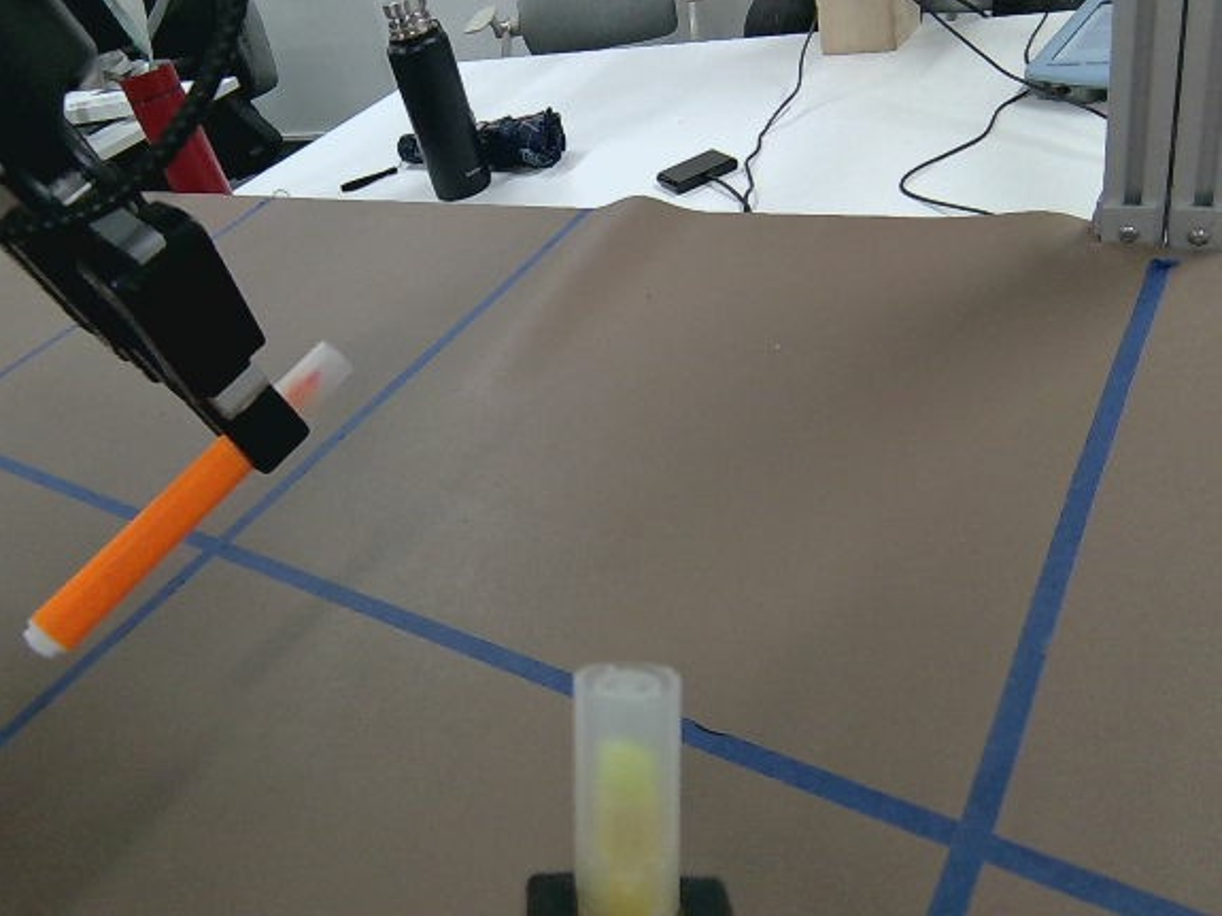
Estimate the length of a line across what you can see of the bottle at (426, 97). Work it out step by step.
Actual span ≈ 7.0 cm
Edge pixels: (404, 105), (462, 86)
Span in pixels = √((462 - 404)² + (105 - 86)²) = 61 px
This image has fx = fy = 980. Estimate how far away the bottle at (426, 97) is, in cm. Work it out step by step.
Distance from the camera = focal length × actual span / span in pixels = 980 × 7.0 / 61 = 112.5 cm
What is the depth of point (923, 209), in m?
0.853
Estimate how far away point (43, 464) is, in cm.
68.3
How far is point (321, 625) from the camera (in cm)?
47.5
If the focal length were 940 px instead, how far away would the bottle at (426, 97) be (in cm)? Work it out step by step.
Distance from the camera = focal length × actual span / span in pixels = 940 × 7.0 / 61 = 107.9 cm
